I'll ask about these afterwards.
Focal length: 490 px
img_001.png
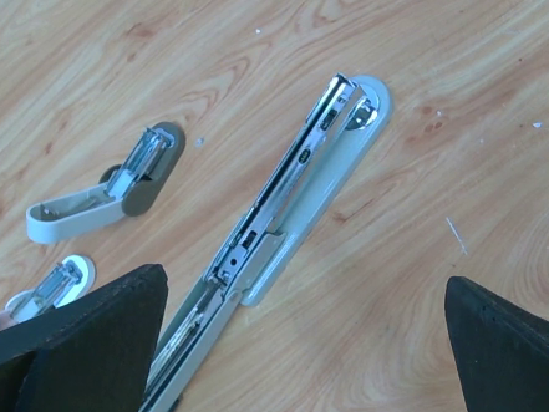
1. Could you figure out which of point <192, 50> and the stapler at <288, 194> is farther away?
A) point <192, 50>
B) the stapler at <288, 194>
A
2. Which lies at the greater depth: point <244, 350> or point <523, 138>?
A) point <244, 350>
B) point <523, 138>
A
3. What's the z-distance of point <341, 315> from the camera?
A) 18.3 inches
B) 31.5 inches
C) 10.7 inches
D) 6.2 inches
C
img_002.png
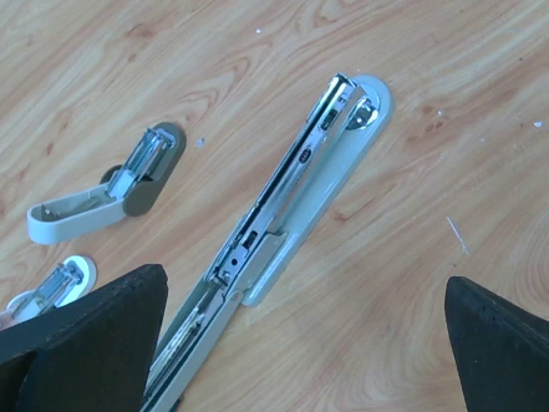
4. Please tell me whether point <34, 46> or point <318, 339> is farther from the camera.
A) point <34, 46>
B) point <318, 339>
A
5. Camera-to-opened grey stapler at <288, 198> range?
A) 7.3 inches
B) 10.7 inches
B
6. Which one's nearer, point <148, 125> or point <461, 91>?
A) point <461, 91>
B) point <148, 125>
A
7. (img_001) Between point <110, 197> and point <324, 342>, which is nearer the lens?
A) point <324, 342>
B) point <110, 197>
A
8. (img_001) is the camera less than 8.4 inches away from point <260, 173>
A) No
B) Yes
A
